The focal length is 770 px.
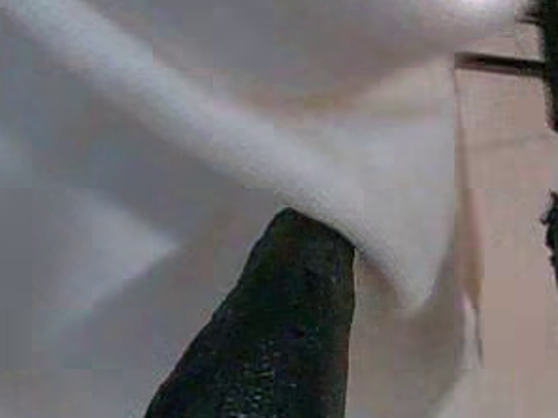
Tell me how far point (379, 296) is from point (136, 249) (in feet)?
0.13

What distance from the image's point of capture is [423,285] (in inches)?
3.70

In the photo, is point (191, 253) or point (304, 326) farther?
point (191, 253)

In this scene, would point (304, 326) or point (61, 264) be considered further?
point (61, 264)

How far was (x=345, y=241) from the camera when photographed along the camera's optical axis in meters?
0.08

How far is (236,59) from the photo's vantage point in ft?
0.27

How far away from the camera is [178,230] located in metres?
0.11

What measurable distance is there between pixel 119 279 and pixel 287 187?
4.5 cm

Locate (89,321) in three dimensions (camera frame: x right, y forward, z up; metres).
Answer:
(-0.029, 0.123, -0.017)

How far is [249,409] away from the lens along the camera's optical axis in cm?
6.4

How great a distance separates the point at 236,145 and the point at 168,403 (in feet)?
0.09

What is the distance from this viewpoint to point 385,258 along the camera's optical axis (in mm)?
88

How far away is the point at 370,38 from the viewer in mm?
81

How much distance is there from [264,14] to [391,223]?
0.03 m

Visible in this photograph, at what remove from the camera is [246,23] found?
0.08 meters

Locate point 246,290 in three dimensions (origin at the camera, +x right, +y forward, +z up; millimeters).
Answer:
(-3, 75, -8)

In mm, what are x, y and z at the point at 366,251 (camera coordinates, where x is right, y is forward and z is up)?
(10, 86, -5)

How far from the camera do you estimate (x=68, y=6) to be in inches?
3.17

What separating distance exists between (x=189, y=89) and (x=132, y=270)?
1.64 inches

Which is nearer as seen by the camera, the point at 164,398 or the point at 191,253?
the point at 164,398

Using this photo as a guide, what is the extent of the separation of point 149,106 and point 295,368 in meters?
0.03
